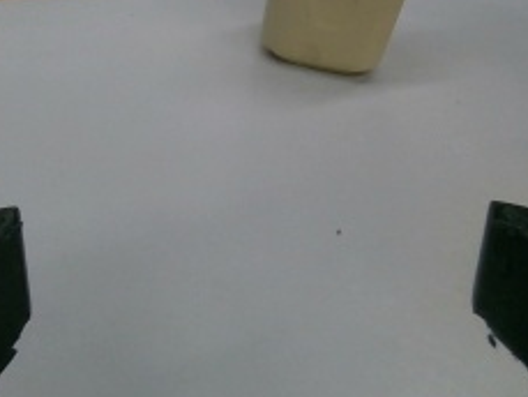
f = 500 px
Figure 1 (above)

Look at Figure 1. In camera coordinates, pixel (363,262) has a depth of 0.22 meters.
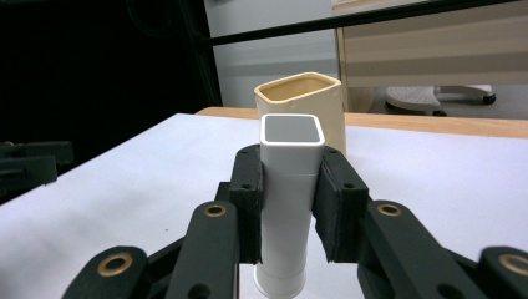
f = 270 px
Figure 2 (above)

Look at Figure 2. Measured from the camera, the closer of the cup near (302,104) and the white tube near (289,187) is the white tube.
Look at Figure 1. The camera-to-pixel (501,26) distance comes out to 0.46 meters.
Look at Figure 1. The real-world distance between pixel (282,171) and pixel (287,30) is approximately 0.11 meters.
